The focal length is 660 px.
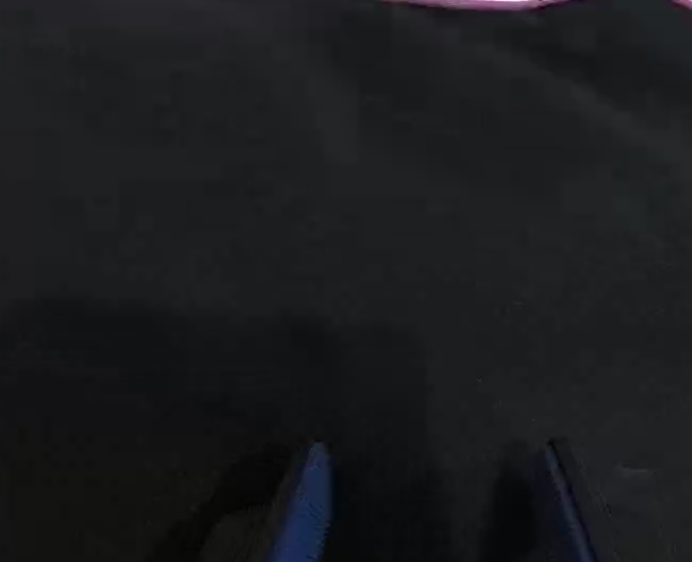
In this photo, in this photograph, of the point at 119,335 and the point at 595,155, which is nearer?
the point at 119,335

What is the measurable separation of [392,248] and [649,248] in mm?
73

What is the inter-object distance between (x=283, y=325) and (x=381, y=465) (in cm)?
3.8

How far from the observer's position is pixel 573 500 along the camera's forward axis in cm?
9.4

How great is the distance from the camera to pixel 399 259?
6.30 inches

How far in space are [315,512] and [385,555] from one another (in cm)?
3.0

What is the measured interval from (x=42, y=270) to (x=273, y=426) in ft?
0.23

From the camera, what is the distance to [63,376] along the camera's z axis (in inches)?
5.39

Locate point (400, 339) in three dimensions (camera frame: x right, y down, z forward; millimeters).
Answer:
(12, 13, 149)

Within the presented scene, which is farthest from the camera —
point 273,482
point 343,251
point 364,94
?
point 364,94

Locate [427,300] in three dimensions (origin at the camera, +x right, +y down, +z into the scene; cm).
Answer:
(1.9, 0.5, 15.5)

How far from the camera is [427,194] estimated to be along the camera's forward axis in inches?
6.70

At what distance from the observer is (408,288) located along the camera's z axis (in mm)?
156

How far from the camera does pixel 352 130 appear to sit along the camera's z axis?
178 millimetres

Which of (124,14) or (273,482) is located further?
(124,14)

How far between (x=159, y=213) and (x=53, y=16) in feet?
0.31

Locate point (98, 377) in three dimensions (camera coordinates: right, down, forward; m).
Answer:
(-0.055, 0.021, 0.138)

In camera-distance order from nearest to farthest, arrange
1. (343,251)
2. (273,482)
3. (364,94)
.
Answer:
1. (273,482)
2. (343,251)
3. (364,94)

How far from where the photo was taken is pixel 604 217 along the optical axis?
17.2 centimetres

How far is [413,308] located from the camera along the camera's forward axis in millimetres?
154

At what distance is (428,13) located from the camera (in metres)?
0.20

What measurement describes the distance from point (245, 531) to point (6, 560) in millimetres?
67

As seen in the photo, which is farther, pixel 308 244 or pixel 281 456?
pixel 308 244
